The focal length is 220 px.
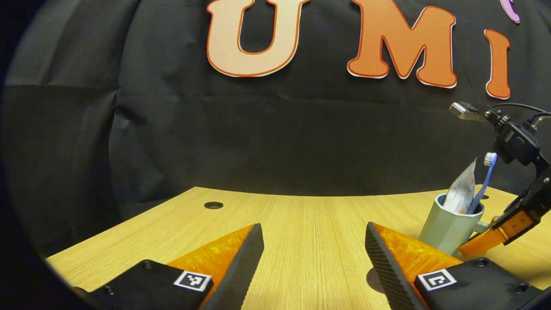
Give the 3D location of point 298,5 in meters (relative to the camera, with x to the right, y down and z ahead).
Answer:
(0.044, -0.475, 0.455)

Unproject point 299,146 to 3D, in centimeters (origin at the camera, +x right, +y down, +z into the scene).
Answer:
(6.9, -2.8, 60.5)

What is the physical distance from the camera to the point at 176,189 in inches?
27.37

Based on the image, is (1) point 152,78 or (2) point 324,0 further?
(1) point 152,78

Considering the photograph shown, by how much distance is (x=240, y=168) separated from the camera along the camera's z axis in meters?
0.659

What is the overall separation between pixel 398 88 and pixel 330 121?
23.2cm

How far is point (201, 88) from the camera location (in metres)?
0.583

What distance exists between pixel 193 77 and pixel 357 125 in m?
0.518

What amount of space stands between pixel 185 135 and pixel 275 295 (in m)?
0.569

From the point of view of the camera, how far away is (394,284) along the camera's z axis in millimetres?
71

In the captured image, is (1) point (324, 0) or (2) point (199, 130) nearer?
(1) point (324, 0)

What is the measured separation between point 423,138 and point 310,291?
57.7 centimetres

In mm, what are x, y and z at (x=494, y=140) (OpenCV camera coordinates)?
(798, -36, 462)

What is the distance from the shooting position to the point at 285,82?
54.4cm

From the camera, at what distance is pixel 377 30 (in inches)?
17.45

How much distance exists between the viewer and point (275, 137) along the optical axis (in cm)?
60.5

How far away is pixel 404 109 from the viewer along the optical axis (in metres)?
0.518

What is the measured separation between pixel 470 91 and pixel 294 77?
0.590 m

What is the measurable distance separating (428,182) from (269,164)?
1.770ft

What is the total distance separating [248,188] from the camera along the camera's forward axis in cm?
68.0
